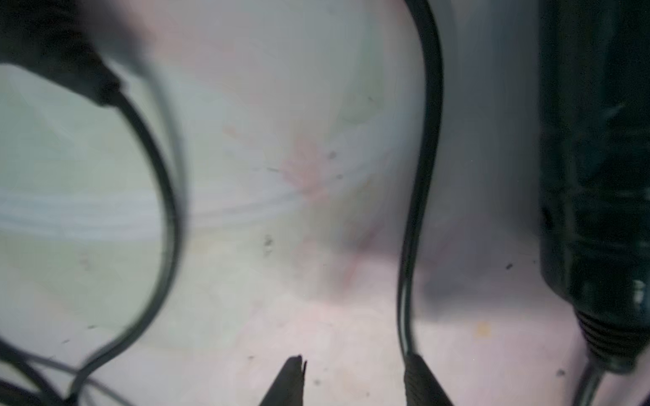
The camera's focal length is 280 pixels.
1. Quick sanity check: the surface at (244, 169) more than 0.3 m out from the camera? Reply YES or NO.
NO
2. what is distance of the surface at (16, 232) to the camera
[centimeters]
about 15.0 cm
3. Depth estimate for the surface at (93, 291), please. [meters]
about 0.149 m
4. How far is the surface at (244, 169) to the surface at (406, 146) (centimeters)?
about 6.1 cm
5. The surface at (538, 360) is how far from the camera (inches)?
about 4.1 in
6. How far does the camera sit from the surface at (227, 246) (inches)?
about 4.8 in
